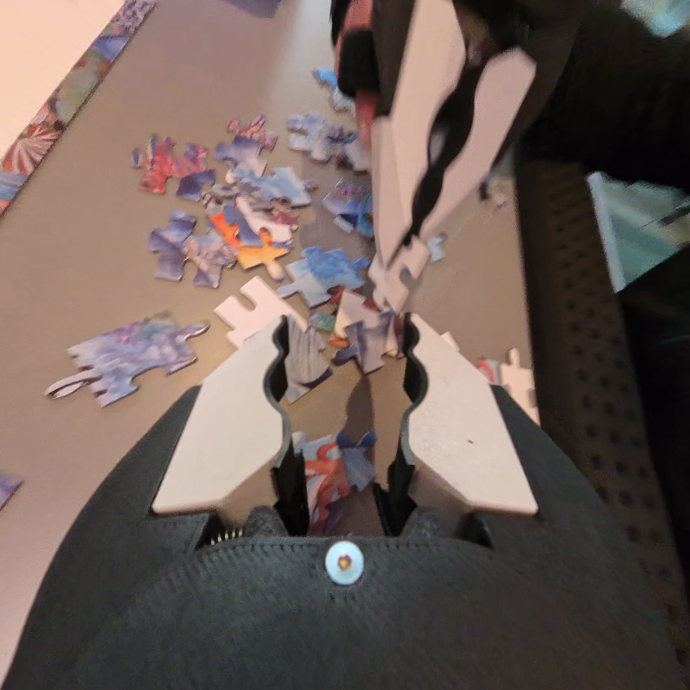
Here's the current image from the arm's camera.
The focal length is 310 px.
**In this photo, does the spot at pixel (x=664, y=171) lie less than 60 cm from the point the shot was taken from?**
yes

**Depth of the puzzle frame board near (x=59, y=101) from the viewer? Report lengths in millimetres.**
192 mm

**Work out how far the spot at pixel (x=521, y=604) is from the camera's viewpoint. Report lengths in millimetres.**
44 mm

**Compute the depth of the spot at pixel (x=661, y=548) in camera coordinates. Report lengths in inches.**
8.2 in

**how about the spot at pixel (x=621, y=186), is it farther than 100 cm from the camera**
yes

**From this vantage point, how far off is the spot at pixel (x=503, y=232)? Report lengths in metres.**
0.300 m

